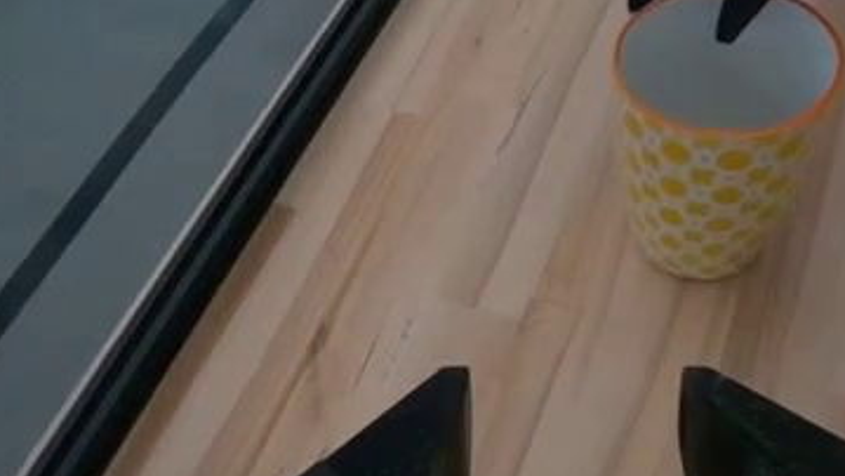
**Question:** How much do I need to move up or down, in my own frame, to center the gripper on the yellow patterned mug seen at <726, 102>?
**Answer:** You need 1.7 centimetres up.

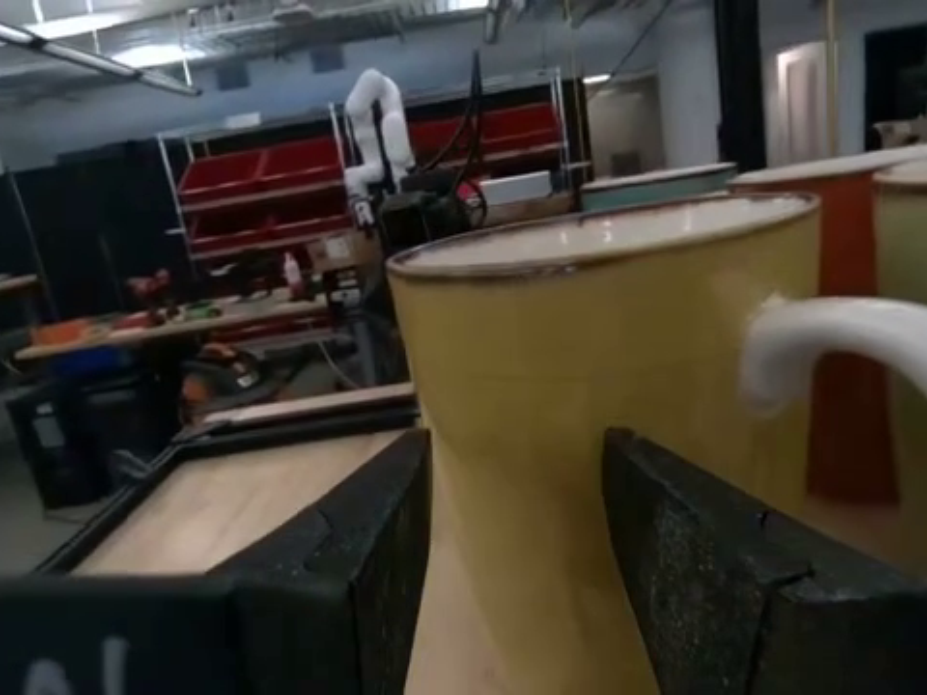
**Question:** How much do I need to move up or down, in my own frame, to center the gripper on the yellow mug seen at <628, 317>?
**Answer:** You need 2.3 centimetres up.

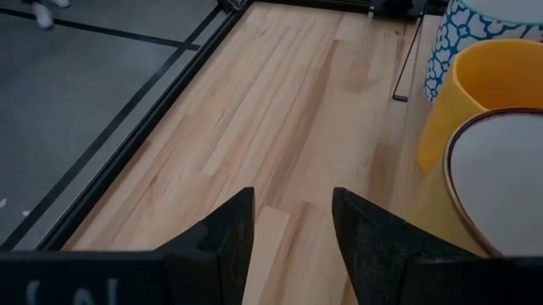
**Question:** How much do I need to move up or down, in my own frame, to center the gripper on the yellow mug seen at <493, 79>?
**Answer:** You need 3.9 centimetres up.

